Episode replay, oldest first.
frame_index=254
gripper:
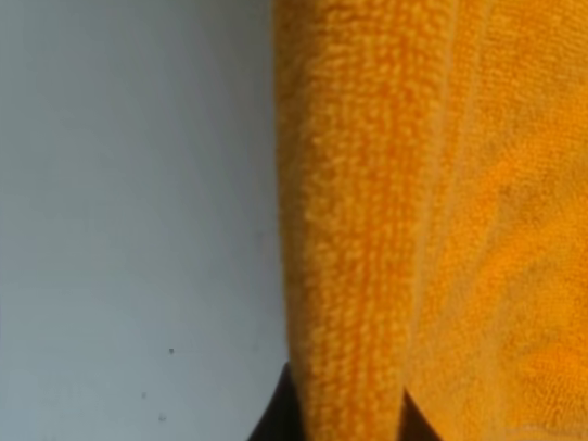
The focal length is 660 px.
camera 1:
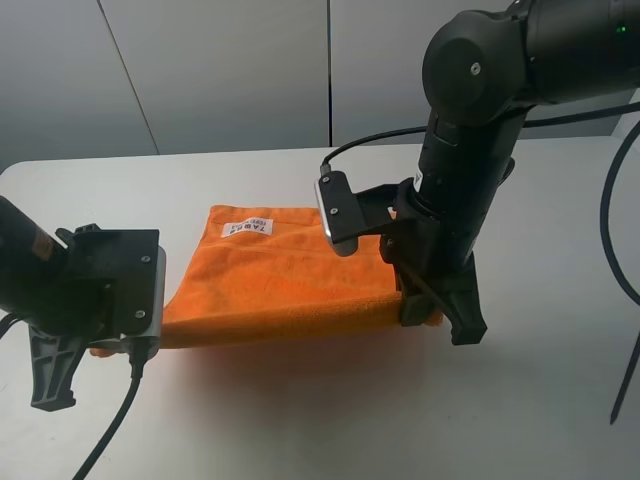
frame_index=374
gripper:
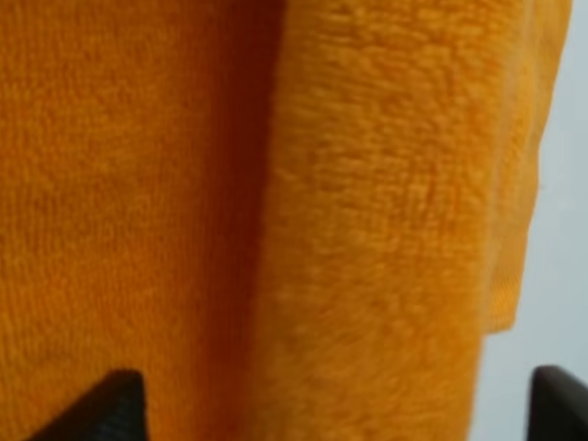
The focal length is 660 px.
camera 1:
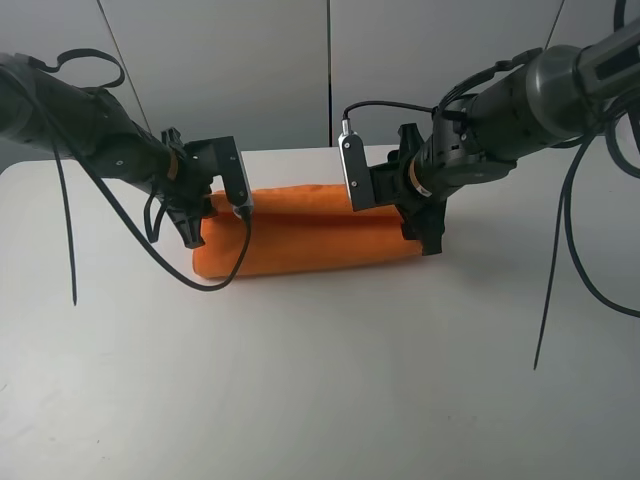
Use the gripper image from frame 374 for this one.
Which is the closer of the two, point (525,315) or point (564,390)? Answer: point (564,390)
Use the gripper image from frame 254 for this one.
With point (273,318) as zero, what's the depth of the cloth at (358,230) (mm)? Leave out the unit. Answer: -135
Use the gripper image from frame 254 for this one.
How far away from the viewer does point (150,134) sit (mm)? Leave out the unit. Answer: 222
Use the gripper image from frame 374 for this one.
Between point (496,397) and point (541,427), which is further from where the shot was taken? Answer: point (496,397)
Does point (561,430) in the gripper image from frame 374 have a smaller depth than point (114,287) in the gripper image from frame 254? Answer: Yes.
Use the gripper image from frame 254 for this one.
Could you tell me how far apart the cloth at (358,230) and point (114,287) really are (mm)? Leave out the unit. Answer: 163
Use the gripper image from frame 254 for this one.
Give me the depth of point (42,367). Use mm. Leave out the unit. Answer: 261
